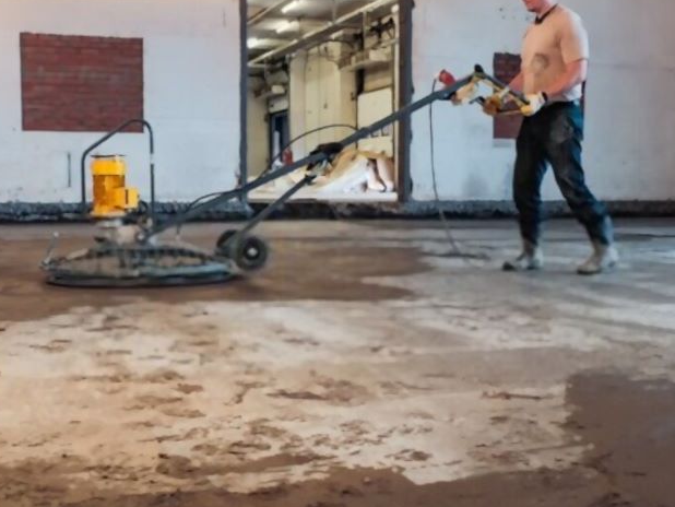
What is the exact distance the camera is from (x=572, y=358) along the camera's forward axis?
2395mm

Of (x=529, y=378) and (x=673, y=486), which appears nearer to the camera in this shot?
(x=673, y=486)

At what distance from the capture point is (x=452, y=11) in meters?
9.68

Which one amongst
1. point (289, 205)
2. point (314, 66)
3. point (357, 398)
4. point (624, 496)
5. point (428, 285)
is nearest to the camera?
point (624, 496)

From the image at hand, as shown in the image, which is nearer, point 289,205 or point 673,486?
point 673,486

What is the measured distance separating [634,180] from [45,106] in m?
6.34

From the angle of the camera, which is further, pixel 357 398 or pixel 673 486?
pixel 357 398

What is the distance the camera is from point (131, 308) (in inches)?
128

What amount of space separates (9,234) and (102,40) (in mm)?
2641

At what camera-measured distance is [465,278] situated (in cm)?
419

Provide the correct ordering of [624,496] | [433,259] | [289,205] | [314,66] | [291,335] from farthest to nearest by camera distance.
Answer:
[314,66] > [289,205] > [433,259] > [291,335] > [624,496]

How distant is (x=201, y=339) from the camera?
2669 millimetres

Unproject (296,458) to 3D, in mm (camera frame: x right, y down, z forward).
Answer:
(-72, 359, 1604)

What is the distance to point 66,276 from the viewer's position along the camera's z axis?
388 centimetres

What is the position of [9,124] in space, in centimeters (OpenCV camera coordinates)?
(-313, -123, 878)

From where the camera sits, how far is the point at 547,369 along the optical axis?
7.44 feet

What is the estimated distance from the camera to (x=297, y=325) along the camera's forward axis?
2897mm

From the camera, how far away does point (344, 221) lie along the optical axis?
919 centimetres

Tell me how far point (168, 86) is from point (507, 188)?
374 centimetres

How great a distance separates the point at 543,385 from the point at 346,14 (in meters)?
15.4

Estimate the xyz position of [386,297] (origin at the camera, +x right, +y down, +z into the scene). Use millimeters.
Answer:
(189, 172, 3551)

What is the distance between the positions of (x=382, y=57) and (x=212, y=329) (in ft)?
47.7

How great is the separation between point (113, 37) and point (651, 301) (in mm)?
6836
